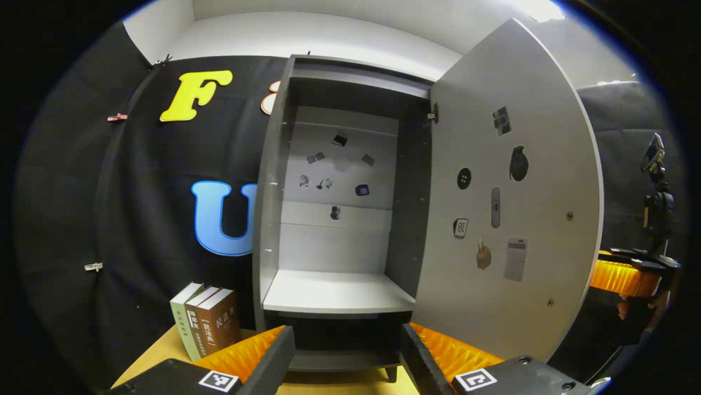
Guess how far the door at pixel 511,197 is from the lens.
Looks like 25.3 cm.
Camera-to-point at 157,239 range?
Roughly 63.8 cm.
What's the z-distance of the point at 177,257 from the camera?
I'd estimate 66.8 cm.
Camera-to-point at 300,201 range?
Maybe 70.7 cm.
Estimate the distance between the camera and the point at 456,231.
Its depth is about 36.3 cm.
